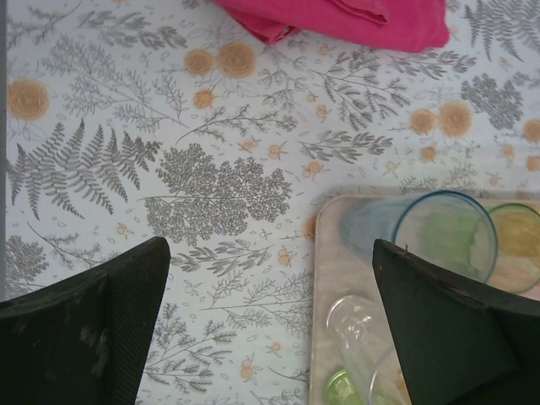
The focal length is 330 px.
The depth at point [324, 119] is 37 cm.
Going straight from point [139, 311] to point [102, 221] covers 26 cm.
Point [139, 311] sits 12 cm from the camera.
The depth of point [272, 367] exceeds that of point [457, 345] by 29 cm.
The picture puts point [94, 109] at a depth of 34 cm.
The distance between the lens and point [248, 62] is 36 cm.
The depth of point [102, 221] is 34 cm.
